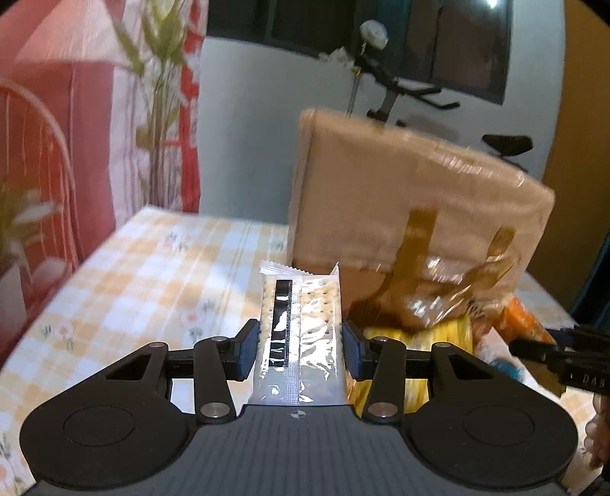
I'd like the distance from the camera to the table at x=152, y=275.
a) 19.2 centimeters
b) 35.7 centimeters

b

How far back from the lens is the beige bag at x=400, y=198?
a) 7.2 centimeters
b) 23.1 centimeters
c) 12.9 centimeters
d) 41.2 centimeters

b

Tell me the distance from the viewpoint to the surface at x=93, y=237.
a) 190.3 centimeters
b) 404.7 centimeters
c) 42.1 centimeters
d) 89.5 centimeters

c

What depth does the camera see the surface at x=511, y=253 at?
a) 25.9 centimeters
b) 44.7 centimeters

a

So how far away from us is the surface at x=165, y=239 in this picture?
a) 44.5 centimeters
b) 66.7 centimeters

a

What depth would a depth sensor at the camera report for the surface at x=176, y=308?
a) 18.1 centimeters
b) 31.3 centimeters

b

